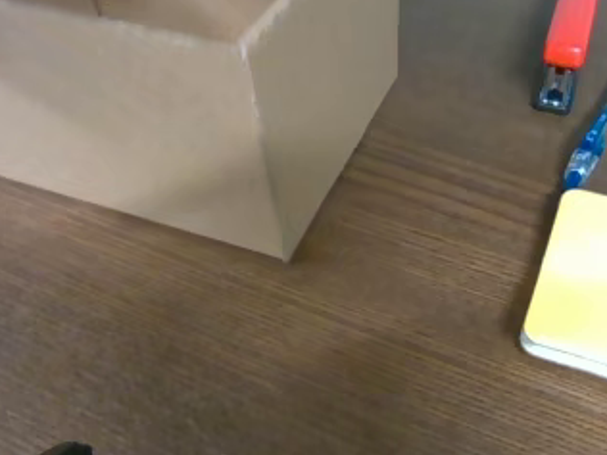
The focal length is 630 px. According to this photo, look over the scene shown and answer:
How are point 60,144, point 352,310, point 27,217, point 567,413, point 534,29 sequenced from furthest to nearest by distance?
point 534,29 > point 27,217 > point 60,144 > point 352,310 > point 567,413

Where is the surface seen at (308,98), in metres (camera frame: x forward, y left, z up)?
(0.234, -0.003, 0.047)

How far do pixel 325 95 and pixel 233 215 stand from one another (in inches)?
2.36

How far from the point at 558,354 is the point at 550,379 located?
0.01m

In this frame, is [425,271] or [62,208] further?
[62,208]

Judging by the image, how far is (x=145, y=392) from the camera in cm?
23.4

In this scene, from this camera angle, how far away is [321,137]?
256 mm

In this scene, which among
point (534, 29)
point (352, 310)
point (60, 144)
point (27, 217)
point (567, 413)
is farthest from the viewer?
point (534, 29)

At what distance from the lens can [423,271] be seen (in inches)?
9.95

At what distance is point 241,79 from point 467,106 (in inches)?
6.26

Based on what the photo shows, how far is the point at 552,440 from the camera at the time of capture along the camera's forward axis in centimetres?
20.0

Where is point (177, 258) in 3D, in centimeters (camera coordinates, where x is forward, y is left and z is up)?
(27.3, 5.2, -1.3)

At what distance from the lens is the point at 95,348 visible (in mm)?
249

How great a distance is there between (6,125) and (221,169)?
0.331 feet

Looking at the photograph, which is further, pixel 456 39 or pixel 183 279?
pixel 456 39

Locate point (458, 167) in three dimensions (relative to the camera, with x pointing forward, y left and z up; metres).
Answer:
(0.288, -0.073, 0.028)

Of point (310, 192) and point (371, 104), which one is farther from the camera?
point (371, 104)

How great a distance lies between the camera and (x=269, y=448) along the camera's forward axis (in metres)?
0.21

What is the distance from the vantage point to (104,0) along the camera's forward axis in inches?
15.16

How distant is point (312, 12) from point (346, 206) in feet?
0.30

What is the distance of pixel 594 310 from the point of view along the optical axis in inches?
8.46

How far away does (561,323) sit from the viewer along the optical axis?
0.702ft

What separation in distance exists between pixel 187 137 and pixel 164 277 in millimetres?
67
